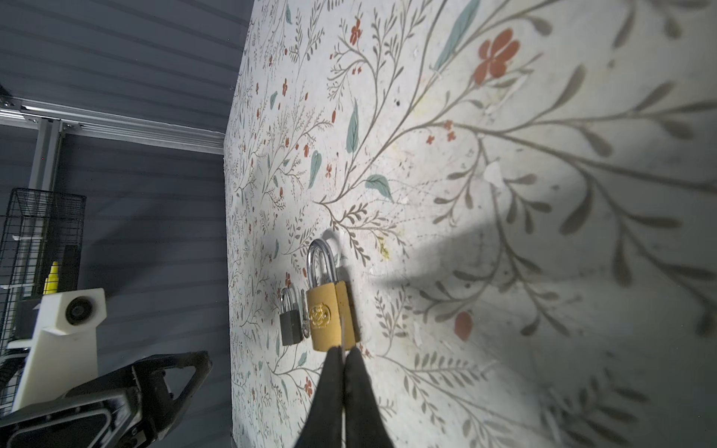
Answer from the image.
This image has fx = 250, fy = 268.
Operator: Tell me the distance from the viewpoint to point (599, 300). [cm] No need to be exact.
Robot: 7
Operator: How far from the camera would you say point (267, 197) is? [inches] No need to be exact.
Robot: 13
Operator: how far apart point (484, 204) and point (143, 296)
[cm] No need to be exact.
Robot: 76
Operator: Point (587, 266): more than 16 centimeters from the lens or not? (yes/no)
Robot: no
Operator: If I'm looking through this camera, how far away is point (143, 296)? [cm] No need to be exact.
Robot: 60
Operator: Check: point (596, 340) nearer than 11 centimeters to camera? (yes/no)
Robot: yes
